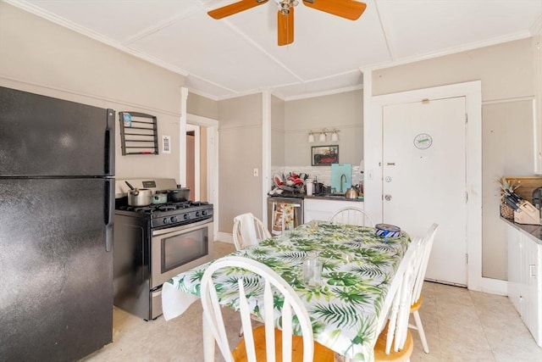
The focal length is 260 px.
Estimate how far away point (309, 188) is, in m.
3.971
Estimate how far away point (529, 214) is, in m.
2.189
